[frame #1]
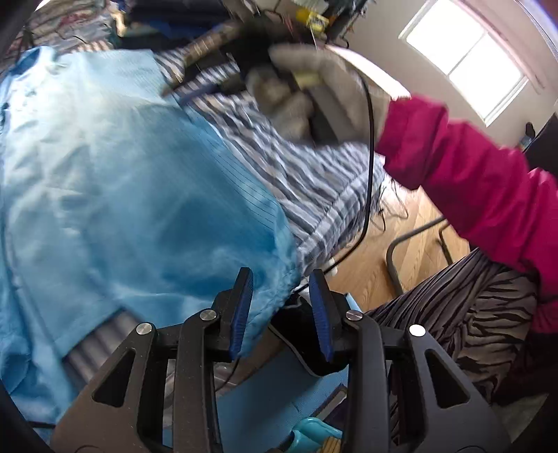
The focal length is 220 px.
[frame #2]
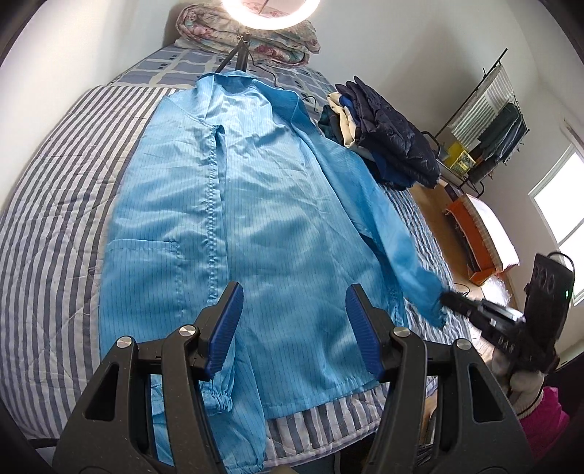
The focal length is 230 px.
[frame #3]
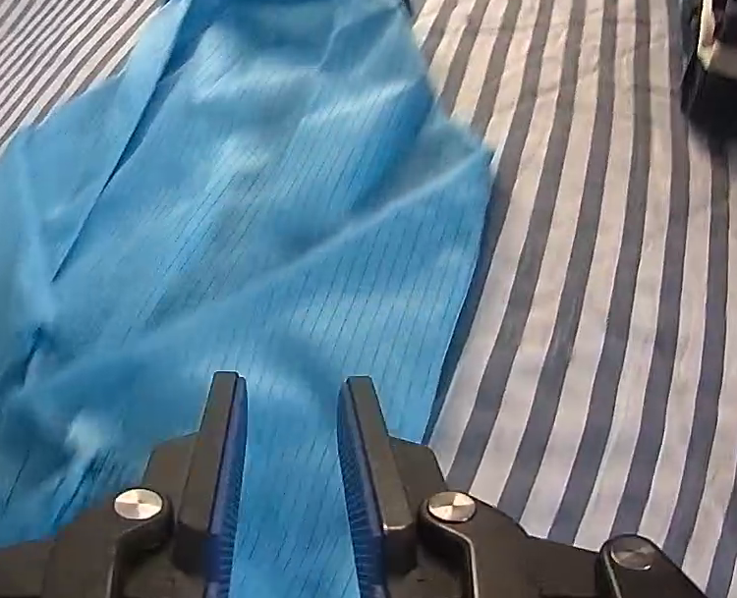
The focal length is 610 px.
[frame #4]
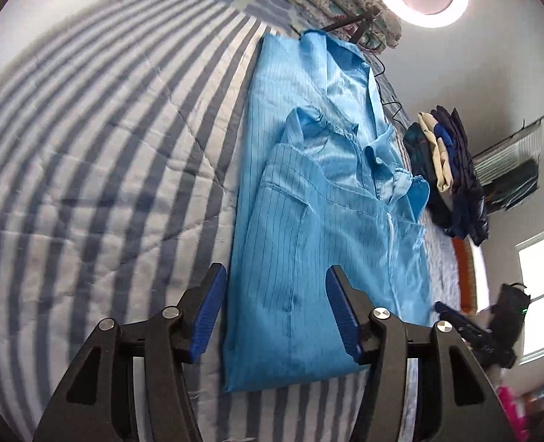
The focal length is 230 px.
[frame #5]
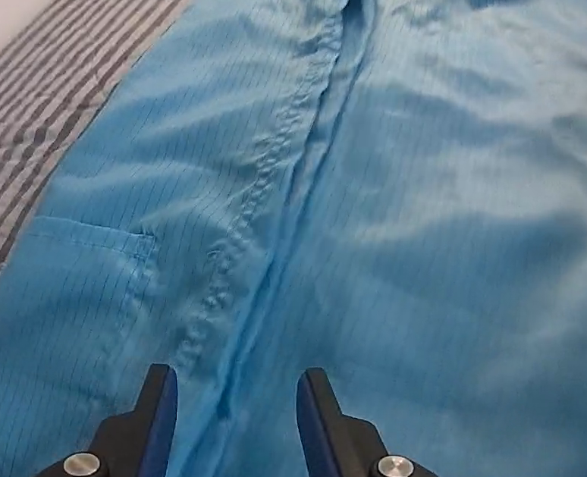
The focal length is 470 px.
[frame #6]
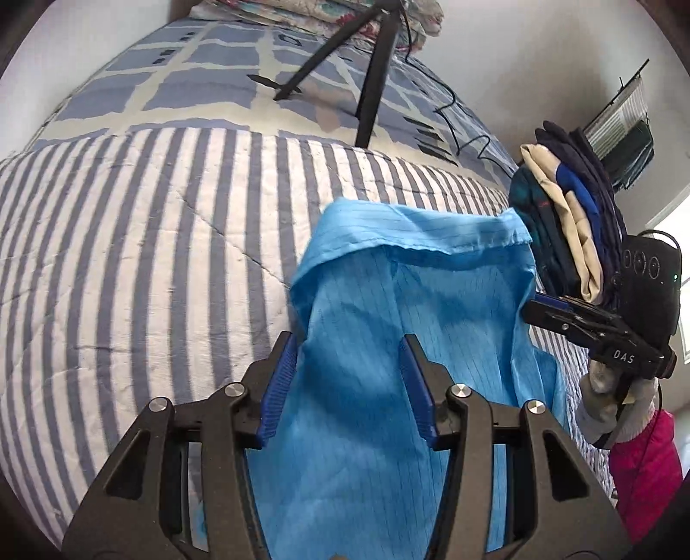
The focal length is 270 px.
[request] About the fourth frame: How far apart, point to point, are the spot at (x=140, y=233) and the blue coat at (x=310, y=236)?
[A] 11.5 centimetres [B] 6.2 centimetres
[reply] A
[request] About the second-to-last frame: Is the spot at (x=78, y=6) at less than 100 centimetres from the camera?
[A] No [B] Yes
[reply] B
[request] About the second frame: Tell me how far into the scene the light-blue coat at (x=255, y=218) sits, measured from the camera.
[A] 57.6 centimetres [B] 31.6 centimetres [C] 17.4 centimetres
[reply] B
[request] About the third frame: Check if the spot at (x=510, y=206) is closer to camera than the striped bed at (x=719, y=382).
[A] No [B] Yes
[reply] A
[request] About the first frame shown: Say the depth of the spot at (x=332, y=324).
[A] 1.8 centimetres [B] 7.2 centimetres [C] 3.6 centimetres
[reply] B
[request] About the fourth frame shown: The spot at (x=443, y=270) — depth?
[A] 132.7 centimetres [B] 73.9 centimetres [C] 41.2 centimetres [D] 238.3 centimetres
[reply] C
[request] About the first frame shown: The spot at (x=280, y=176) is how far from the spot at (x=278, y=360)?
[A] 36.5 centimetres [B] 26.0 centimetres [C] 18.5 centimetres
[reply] A
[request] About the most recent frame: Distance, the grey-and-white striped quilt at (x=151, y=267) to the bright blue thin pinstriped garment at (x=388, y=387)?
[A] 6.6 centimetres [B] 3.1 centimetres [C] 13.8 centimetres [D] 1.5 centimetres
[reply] C
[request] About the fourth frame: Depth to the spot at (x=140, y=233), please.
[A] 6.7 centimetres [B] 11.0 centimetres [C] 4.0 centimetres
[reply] B
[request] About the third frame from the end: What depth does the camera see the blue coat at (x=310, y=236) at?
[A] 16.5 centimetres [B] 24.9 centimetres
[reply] A
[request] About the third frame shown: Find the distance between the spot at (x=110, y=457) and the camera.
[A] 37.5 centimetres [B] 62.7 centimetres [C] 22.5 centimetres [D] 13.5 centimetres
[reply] C
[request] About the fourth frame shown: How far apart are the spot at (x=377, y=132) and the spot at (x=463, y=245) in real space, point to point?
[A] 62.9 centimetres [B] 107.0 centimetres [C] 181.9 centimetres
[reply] C
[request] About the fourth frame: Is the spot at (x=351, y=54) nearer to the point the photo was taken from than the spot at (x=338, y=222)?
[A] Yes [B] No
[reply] B
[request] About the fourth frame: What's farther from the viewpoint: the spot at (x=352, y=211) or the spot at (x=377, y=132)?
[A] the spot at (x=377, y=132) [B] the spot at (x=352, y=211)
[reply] A
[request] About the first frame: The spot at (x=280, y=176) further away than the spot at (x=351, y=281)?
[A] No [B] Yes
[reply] A
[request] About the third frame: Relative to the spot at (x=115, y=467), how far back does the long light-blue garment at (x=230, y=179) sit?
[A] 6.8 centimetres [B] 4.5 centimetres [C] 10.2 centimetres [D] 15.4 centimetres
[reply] A
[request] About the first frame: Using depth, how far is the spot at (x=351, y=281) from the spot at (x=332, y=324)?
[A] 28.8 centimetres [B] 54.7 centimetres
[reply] B
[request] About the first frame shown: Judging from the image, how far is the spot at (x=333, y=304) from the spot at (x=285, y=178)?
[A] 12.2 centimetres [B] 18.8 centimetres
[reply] B
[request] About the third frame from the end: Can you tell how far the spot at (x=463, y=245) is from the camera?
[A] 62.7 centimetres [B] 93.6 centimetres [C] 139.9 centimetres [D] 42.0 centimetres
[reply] C
